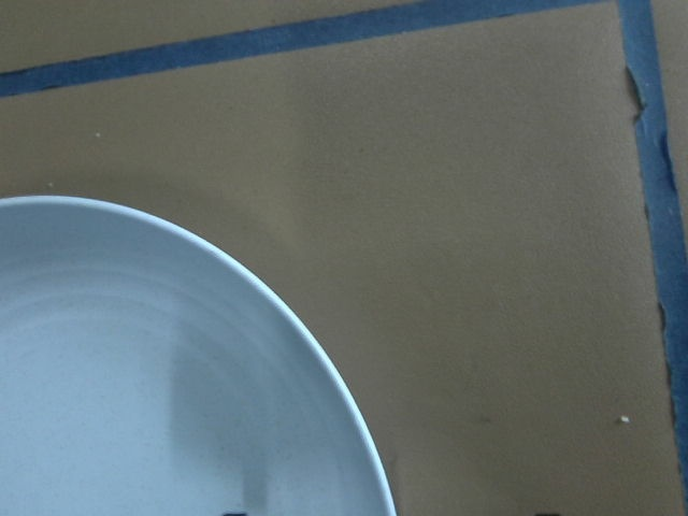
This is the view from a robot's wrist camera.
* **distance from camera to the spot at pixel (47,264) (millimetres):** 172
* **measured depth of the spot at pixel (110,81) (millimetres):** 188
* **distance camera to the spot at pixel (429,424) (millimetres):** 165
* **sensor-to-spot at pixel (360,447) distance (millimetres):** 149
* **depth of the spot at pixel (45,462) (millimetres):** 177
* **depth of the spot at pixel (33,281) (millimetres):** 174
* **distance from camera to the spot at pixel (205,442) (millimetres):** 170
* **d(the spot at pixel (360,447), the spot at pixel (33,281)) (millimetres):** 126
